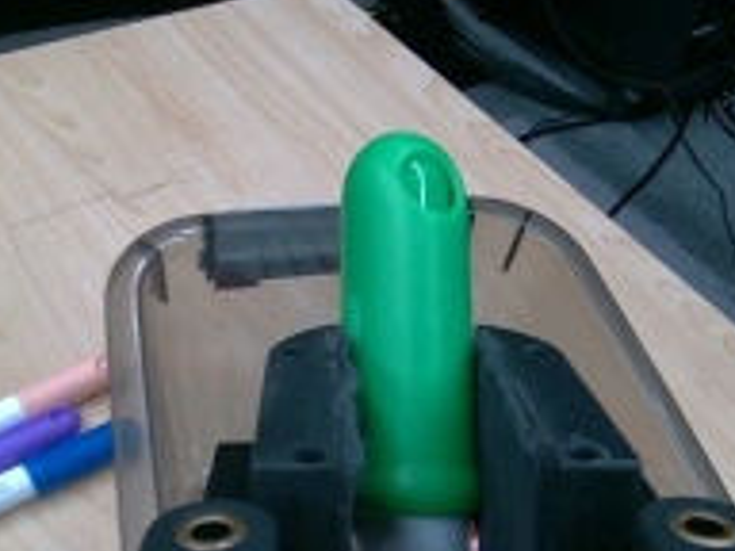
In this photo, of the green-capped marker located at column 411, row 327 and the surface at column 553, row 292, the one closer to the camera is the green-capped marker located at column 411, row 327.
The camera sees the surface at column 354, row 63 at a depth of 588 mm.
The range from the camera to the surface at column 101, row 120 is 505 mm.
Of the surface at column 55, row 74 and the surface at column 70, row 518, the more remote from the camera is the surface at column 55, row 74.
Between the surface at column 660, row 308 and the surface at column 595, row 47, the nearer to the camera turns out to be the surface at column 660, row 308.
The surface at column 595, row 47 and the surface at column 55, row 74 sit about 1334 mm from each other.
